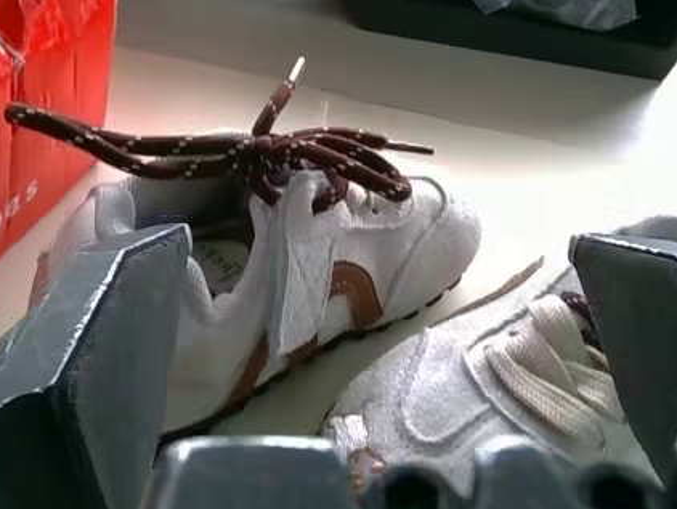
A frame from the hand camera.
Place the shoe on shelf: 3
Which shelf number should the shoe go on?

Shelf 3

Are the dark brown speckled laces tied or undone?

The dark brown speckled laces are tied.

At what distance from the camera does the shoes near <315, 265> appear? Tell me briefly.

Roughly 181 millimetres from the viewpoint.

Tell me the distance from the viewpoint to point <164, 352>. Tell me briefly.

Around 88 millimetres.

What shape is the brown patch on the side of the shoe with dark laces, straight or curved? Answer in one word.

Curved

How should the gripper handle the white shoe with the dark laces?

Grip it gently, avoiding the loose laces.

